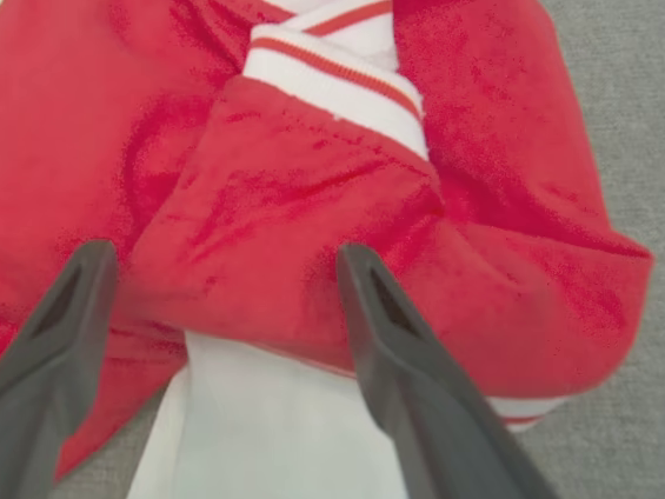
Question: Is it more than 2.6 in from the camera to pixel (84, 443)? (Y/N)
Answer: Y.

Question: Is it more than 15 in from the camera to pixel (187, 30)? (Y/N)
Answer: N.

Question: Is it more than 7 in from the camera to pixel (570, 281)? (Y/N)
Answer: N.

